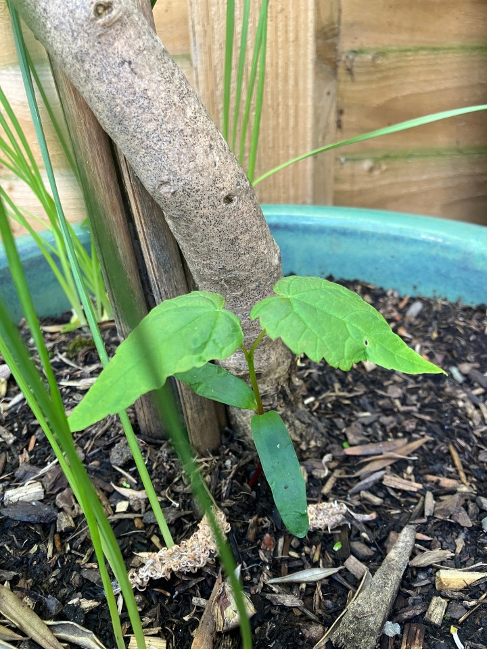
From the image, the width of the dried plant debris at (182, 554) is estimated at 1 cm.
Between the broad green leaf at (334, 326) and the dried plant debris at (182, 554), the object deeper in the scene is the dried plant debris.
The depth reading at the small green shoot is 21 cm.
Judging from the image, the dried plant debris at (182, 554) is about 5 cm long.
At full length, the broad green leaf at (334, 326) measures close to 6 cm.
